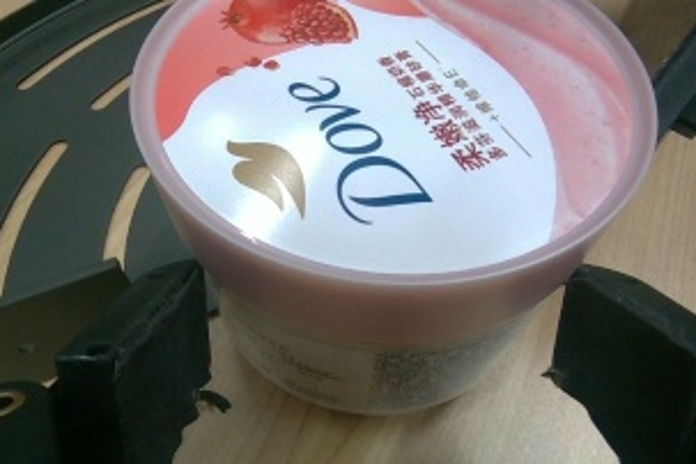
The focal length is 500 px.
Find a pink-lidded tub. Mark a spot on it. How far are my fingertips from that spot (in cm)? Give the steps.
Where the fingertips would meet: pixel (380, 309), depth ~ 11.4 cm
Pink-lidded tub: pixel (396, 143), depth ~ 7.7 cm
Ahead = object depth - fingertip depth = 7.7 - 11.4 = -3.7 cm
Right of the fingertips ~ -0.1 cm
Down from the fingertips ~ -2.8 cm
Straight-line distance = sqrt(ahead**2 + right**2 + down**2) = sqrt((-3.7)**2 + (-0.1)**2 + (-2.8)**2) = 4.6 cm
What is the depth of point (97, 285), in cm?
12.3
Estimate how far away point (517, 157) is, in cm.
7.6
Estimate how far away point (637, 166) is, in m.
0.076
